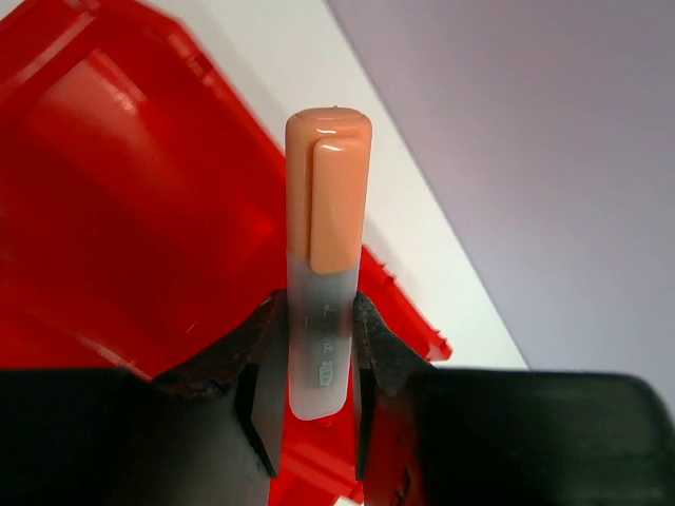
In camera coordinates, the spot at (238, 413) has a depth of 6.9 cm.
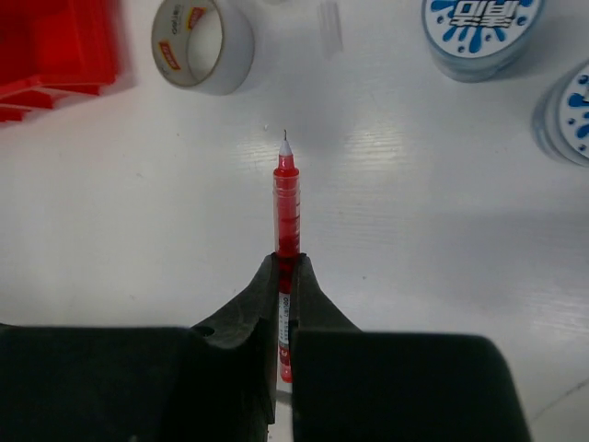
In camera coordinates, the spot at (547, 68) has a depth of 24.7 cm.
